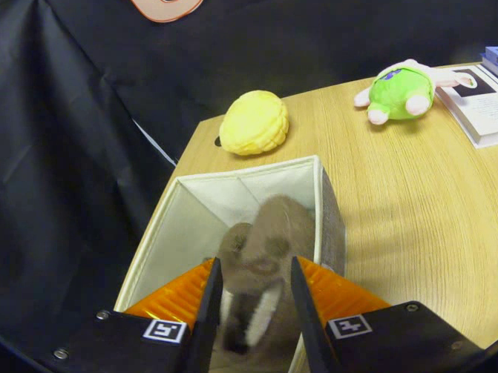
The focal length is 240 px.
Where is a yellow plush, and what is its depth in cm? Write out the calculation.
Location: (254, 122)
Opposite edges: (225, 114), (287, 134)
Span in the image = √((287 − 225)² + (134 − 114)²) = 65 px
Real span ≈ 13.9 cm
Distance from the camera = focal length × real span / span in the image = 240 × 13.9 / 65 = 51.3 cm
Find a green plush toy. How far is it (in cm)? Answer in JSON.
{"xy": [401, 93], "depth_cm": 34.1}
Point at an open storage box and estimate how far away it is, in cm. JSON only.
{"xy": [188, 210], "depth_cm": 30.9}
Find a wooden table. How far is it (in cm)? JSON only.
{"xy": [440, 218], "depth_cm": 26.1}
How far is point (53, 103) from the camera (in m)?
0.648
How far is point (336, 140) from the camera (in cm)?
47.3
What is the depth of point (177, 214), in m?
0.291
